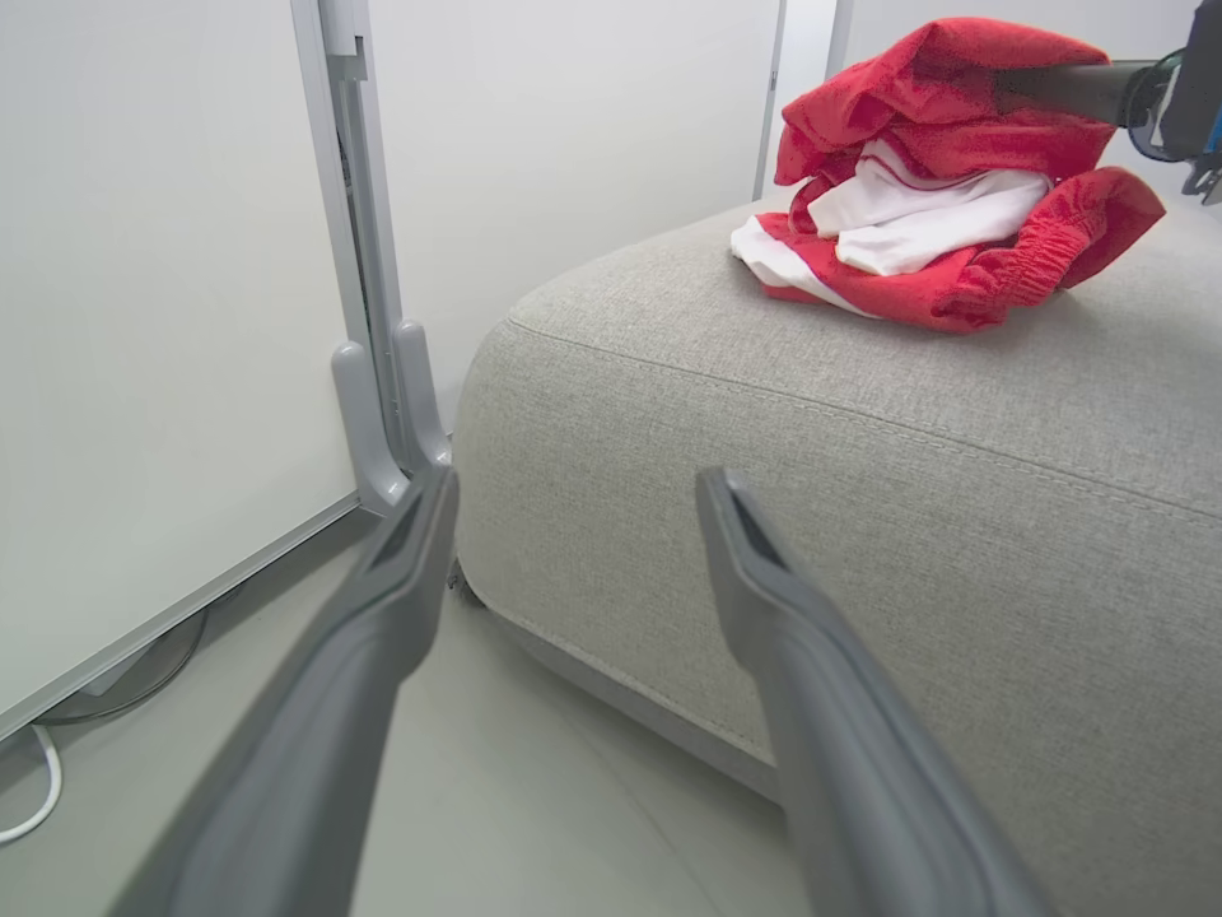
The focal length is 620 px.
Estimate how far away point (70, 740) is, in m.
0.495
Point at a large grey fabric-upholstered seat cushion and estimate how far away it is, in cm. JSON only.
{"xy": [1086, 492], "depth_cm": 24.5}
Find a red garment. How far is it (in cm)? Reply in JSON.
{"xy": [910, 97], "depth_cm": 29.4}
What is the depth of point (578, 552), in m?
0.389
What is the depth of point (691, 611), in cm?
35.4
